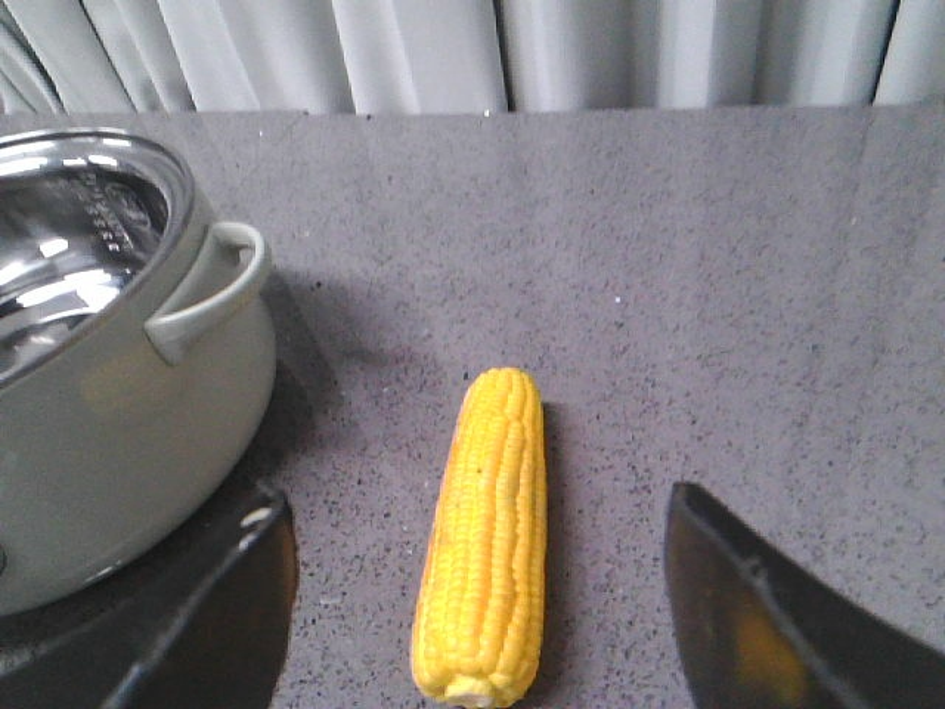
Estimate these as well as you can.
**Question:** Should a gripper that must stay clear of the lid @ (93, 200) avoid moving left from the corn @ (480, 601), as seen by the camera?
**Answer:** Yes

**Question:** Which sits closer to the frame's right border: the corn @ (480, 601) or the lid @ (93, 200)?
**Answer:** The corn

